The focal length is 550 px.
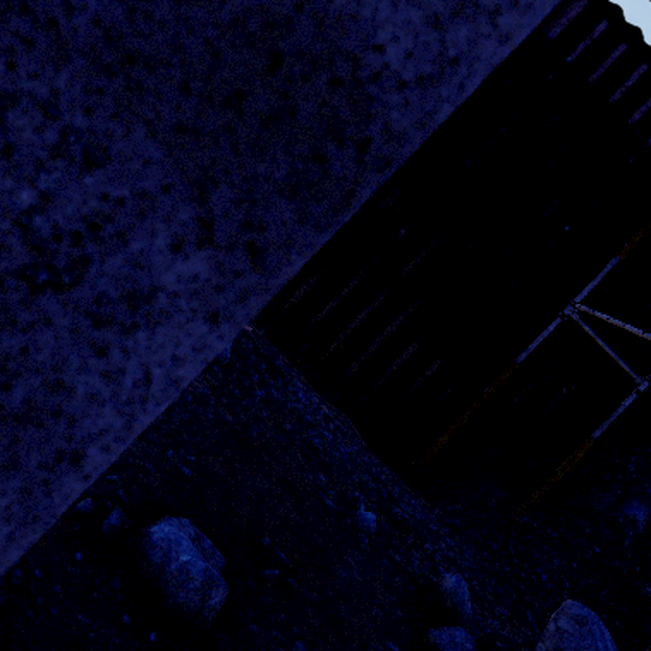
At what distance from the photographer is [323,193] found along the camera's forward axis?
0.42 metres

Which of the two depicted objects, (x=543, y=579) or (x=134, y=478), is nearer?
(x=134, y=478)

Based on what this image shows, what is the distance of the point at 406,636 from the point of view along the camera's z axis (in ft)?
13.5

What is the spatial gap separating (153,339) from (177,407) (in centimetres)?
854

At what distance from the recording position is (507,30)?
1.27 feet

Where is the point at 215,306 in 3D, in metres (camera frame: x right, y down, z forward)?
(-0.08, -0.02, 0.44)

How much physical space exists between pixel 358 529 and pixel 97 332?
4.88m

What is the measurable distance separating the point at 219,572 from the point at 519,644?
10.1ft

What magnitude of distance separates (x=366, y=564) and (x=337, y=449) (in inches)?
68.6

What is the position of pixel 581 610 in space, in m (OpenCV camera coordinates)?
(2.12, 2.29, 4.76)

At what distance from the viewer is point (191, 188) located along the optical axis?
42cm

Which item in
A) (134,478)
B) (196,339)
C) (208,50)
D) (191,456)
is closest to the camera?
(208,50)

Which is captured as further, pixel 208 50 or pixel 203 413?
pixel 203 413

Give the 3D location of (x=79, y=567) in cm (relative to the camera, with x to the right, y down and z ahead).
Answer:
(-105, 101, 271)

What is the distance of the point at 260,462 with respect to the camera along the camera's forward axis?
9.01 metres

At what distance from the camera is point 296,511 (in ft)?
30.0

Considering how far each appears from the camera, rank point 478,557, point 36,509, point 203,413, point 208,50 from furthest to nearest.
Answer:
1. point 203,413
2. point 478,557
3. point 36,509
4. point 208,50

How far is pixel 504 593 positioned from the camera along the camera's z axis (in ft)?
21.3

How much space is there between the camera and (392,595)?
9.17 meters

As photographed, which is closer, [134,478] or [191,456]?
[134,478]

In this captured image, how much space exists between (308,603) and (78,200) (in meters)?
3.74

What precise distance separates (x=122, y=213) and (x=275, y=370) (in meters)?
8.91

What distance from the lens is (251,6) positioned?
15.2 inches
